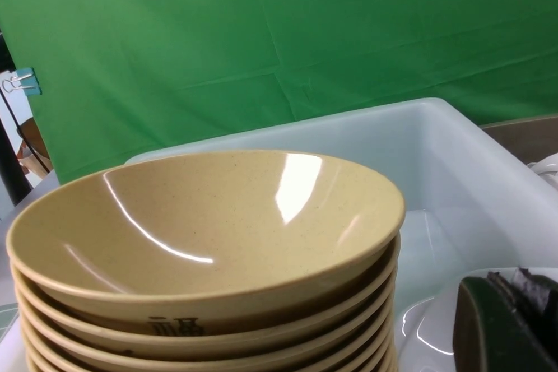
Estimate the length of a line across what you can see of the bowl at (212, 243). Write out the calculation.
Real size ≈ 18.0 cm
Opposite edges: (10, 259), (399, 229)
Size in pixels = √((399 − 10)² + (259 − 229)²) = 390 px
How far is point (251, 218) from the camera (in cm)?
37.0
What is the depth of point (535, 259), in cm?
37.9
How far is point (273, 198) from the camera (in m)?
0.37
